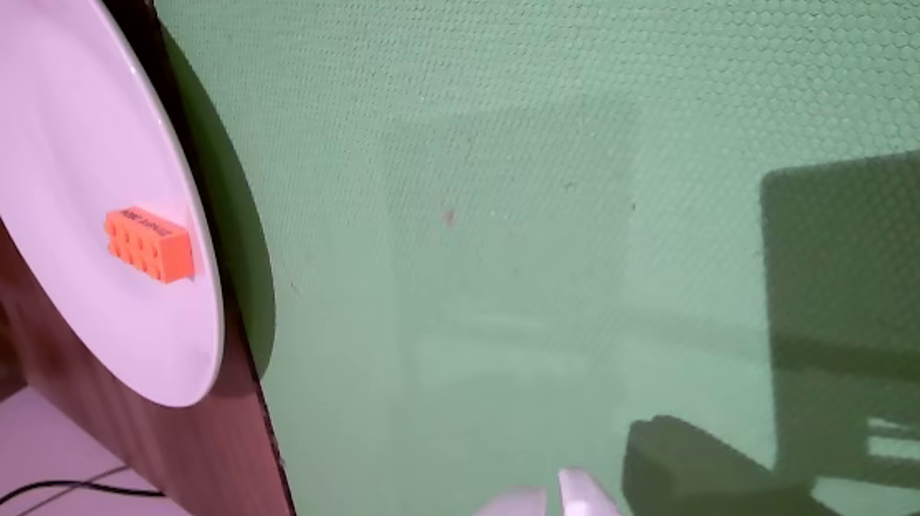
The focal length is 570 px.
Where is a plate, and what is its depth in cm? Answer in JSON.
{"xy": [83, 98], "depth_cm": 22.8}
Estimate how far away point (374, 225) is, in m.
0.160
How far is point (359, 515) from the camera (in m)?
0.232
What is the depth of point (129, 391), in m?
0.386
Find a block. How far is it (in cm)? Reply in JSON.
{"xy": [149, 242], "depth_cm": 21.1}
